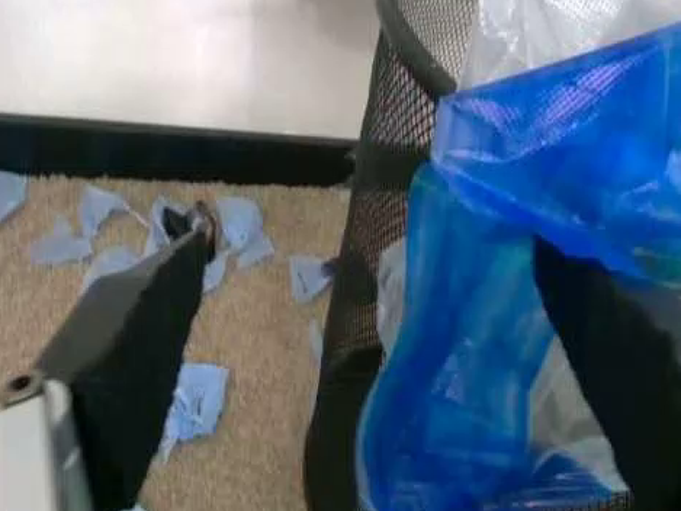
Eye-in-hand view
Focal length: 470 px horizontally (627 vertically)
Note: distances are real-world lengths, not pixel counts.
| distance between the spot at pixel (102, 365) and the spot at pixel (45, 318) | 34.9 centimetres. |
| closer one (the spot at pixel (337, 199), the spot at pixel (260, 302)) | The spot at pixel (260, 302). |
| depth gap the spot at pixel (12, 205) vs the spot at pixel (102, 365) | 33.9 centimetres. |
